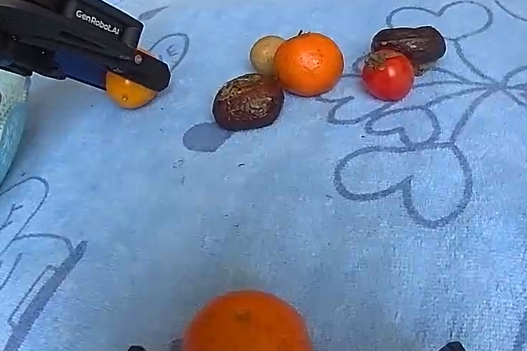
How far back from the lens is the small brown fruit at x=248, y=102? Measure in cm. ~22.5 cm.
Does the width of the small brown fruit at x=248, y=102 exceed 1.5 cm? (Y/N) Y.
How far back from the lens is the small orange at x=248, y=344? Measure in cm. ~12.0 cm.
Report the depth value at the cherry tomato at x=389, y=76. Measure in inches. ~8.5 in.
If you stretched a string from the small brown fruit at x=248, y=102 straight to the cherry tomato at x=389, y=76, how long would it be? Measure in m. ~0.074 m.
